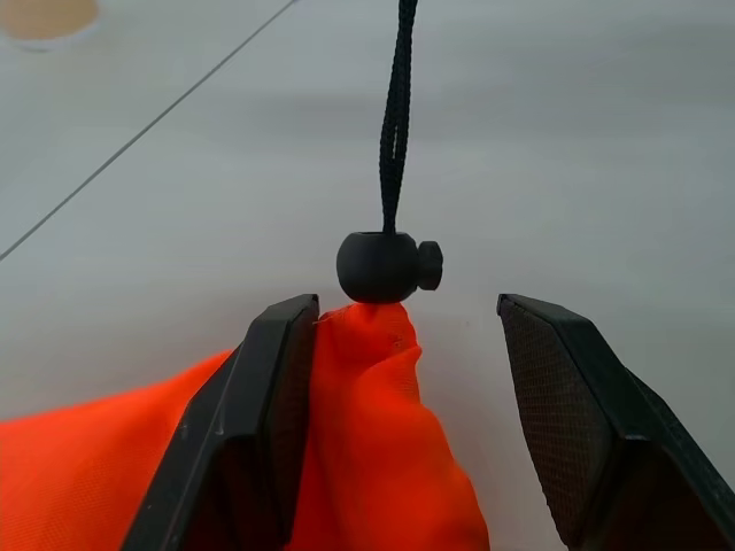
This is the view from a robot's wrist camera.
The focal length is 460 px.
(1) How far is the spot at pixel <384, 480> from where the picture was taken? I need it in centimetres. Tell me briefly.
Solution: The depth of the spot at pixel <384, 480> is 8 cm.
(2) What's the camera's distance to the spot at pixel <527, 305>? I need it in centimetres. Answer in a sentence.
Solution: Along the camera's viewing axis, the spot at pixel <527, 305> is 9 cm out.
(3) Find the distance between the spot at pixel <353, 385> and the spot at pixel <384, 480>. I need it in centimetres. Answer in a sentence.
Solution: The 3D distance between the spot at pixel <353, 385> and the spot at pixel <384, 480> comes to 2 cm.
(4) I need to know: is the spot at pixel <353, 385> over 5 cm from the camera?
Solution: Yes
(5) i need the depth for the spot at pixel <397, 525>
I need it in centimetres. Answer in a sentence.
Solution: As far as I can tell, the spot at pixel <397, 525> is 8 cm from the camera.
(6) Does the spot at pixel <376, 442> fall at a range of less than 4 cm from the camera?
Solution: No
